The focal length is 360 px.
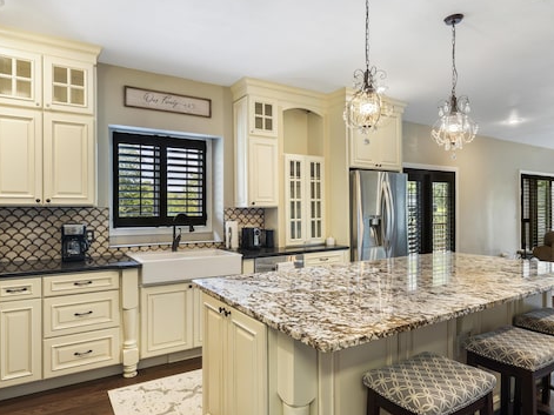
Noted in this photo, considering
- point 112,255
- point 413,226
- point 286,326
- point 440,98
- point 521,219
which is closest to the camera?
point 286,326

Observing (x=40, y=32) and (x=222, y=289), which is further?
(x=40, y=32)

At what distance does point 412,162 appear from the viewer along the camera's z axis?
5814mm

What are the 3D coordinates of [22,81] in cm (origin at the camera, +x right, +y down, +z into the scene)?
(-200, -99, 265)

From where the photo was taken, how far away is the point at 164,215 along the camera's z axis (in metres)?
3.67

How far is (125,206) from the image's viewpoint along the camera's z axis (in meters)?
3.46

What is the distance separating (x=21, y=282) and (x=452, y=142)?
3411mm

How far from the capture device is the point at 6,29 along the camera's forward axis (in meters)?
2.52

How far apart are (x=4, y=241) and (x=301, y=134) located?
3.33 metres

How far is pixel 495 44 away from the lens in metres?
3.12

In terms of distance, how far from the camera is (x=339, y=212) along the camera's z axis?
4.24m

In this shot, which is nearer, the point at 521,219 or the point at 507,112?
the point at 507,112

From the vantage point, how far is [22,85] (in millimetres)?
2658

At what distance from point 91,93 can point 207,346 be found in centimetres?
230

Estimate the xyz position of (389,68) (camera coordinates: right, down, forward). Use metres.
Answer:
(1.09, -1.36, 3.59)

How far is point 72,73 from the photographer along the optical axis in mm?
2842

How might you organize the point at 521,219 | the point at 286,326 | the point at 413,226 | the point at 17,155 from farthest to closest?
the point at 521,219 → the point at 413,226 → the point at 17,155 → the point at 286,326

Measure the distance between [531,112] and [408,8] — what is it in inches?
157

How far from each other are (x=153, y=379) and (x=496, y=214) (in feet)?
22.8

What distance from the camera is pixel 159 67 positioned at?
3372 mm

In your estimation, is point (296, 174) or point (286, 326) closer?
point (286, 326)

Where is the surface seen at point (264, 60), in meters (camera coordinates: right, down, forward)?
(-0.13, -1.36, 3.30)

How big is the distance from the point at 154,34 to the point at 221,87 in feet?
4.13
